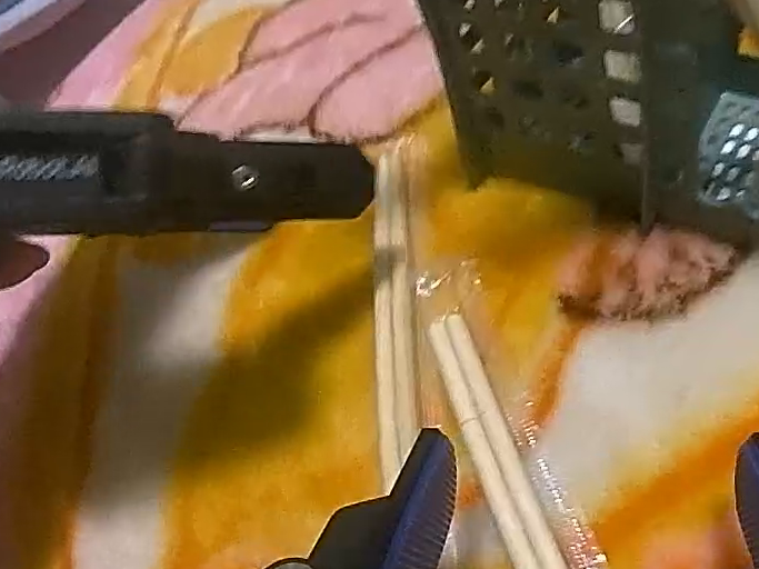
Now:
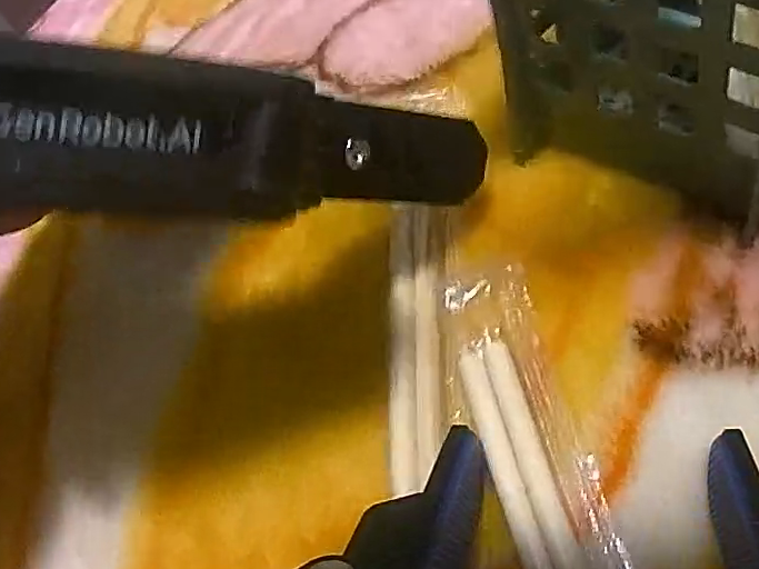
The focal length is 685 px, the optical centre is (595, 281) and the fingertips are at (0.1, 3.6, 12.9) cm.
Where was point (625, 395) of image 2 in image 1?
[551, 345]
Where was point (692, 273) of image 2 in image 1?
[603, 257]
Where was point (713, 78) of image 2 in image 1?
[600, 107]
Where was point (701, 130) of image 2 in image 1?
[600, 148]
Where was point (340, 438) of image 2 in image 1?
[340, 400]
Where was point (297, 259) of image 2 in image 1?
[300, 268]
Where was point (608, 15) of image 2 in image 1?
[524, 69]
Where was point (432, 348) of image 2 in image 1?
[407, 323]
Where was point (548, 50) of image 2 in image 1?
[485, 100]
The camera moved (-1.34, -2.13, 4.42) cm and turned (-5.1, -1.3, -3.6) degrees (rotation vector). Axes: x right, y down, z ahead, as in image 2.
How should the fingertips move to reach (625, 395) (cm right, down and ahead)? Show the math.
Same point in image 1: (551, 345)
Lens distortion: small
Corrected for the turn = (551, 345) rotated by (5.1, 1.3, 3.6) degrees = (565, 281)
Parallax in y = 281 - 395 = -114 px
Pixels from centre = 281 - 281 = 0 px
Depth = (focal length * move down - pixels from centre * move ahead) / parallax = (685 * (-2.13) - 0 * 4.42) / (-114) = (-1459.05 - 0) / (-114) = -1459.05 / (-114) = 12.8 cm
Right of the camera = (x - centre x) * depth / focal length = (625 - 595) * 12.8 / 685 = 0.6 cm
Down from the camera = (y - centre y) * depth / focal length = (395 - 281) * 12.8 / 685 = 2.1 cm
Offset = (right, down, depth) - fingertips = (0.6, 2.1, 12.8) - (0.1, 3.6, 12.9) = (0.5, -1.5, -0.1) cm
Between the fingers? maybe
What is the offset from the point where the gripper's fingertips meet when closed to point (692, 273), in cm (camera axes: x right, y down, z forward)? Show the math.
Same point in image 1: (603, 257)
Lens distortion: small
Corrected for the turn = (603, 257) rotated by (5.1, 1.3, 3.6) degrees = (622, 197)
Parallax in y = 197 - 273 = -76 px
Pixels from centre = 197 - 281 = -84 px
Depth = (focal length * move down - pixels from centre * move ahead) / parallax = (685 * (-2.13) - (-84) * 4.42) / (-76) = (-1459.05 - (-371.28)) / (-76) = -1087.77 / (-76) = 14.3 cm
Right of the camera = (x - centre x) * depth / focal length = (692 - 595) * 14.3 / 685 = 2.0 cm
Down from the camera = (y - centre y) * depth / focal length = (273 - 281) * 14.3 / 685 = -0.2 cm
Offset = (right, down, depth) - fingertips = (2.0, -0.2, 14.3) - (0.1, 3.6, 12.9) = (1.9, -3.8, 1.4) cm
Between the fingers? no
